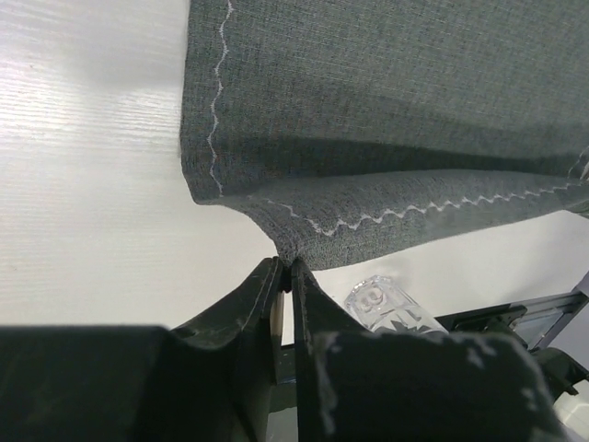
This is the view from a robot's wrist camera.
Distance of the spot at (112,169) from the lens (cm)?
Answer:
22.4 cm
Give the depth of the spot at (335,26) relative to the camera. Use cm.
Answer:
22.6 cm
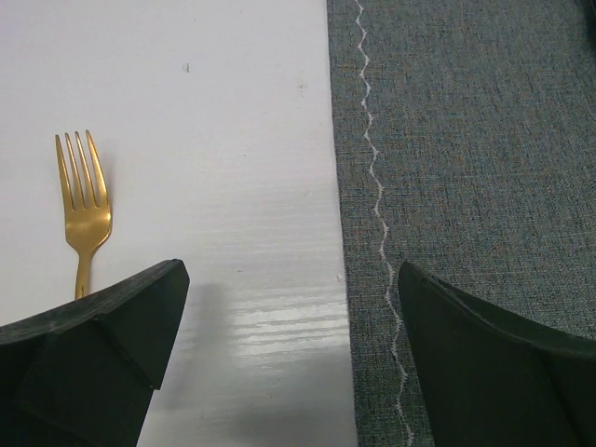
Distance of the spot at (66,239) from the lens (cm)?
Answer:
18.7 cm
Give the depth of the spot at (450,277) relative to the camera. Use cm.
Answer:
17.7 cm
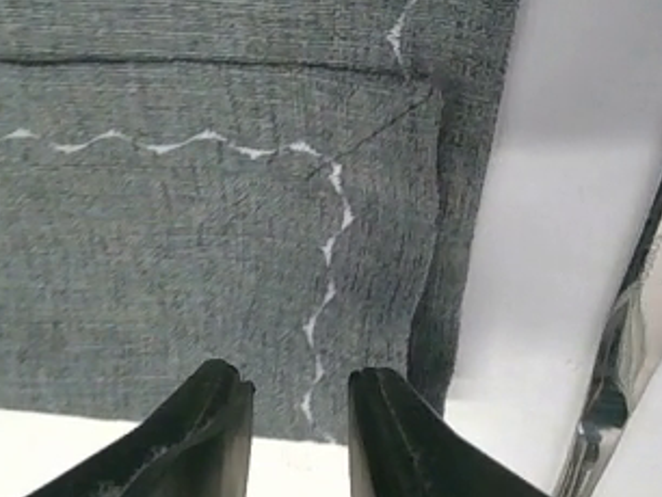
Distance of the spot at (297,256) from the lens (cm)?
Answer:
20.4 cm
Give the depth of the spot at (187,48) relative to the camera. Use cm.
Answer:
17.8 cm
